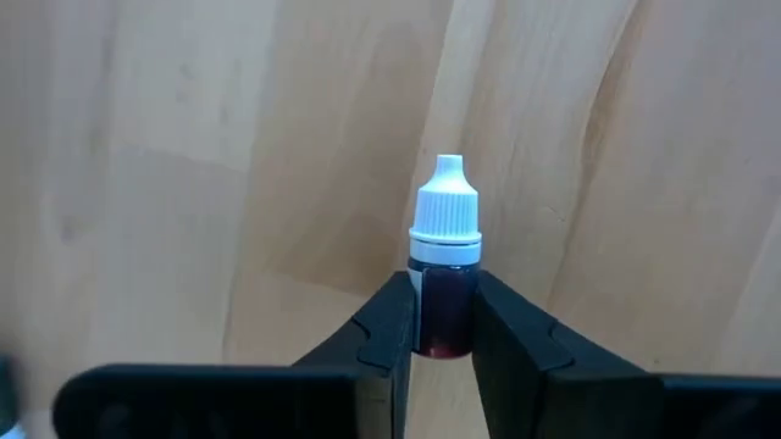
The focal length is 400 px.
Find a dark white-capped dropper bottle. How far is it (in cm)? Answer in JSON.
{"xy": [443, 266], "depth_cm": 9.6}
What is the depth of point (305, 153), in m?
0.12
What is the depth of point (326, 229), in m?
0.12
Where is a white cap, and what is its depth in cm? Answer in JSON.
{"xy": [446, 233], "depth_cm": 9.7}
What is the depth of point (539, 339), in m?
0.07
